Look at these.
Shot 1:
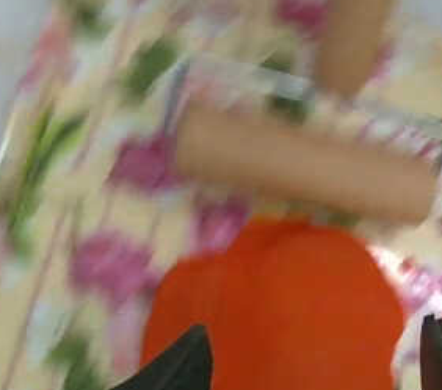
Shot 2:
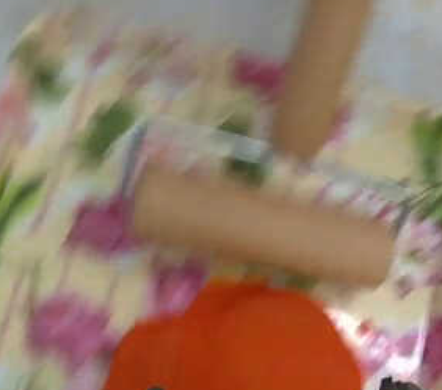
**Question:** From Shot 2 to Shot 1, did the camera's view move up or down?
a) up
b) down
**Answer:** b) down

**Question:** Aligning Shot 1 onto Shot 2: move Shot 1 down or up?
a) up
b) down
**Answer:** b) down

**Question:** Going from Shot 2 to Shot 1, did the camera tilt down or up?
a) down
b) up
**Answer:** a) down

